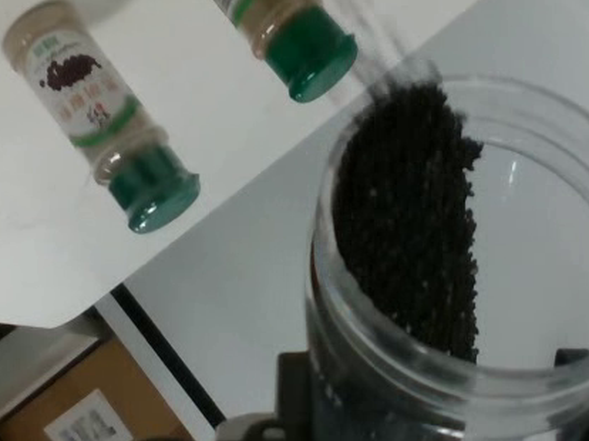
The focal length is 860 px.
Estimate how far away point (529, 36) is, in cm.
101.6
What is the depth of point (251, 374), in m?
1.102
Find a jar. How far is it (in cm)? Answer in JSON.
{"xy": [47, 46], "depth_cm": 37.0}
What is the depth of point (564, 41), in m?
1.005
